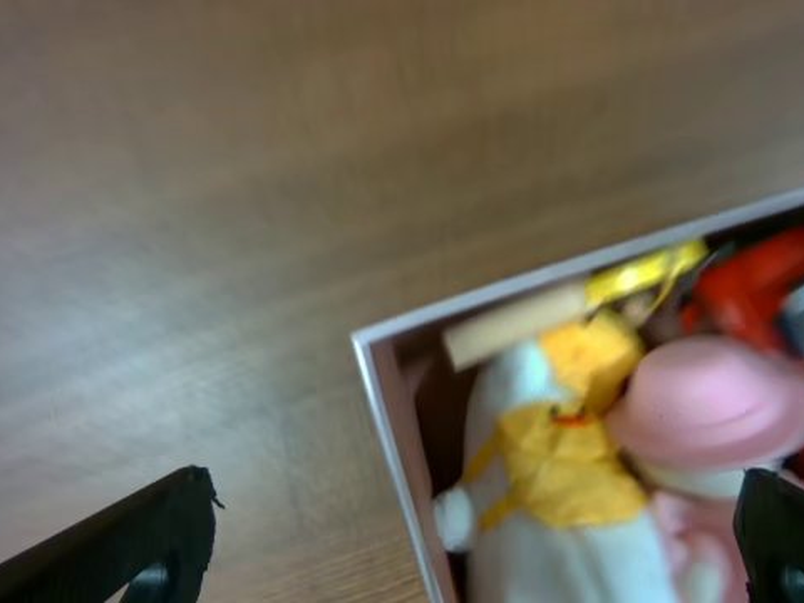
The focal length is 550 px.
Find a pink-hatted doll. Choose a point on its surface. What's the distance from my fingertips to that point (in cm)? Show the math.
Where the fingertips would meet: pixel (473, 495), depth ≈ 9.5 cm
Pink-hatted doll: pixel (721, 409), depth ≈ 15.8 cm
Ahead = object depth - fingertip depth = 15.8 - 9.5 = 6.3 cm
Right of the fingertips ≈ 7.1 cm
Down from the fingertips ≈ -0.3 cm
Total distance = √(ahead² + right² + down²) = √(6.3² + 7.1² + (-0.3)²) = 9.5 cm
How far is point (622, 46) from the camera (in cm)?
23.5
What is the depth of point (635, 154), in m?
0.23
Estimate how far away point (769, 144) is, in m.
0.24
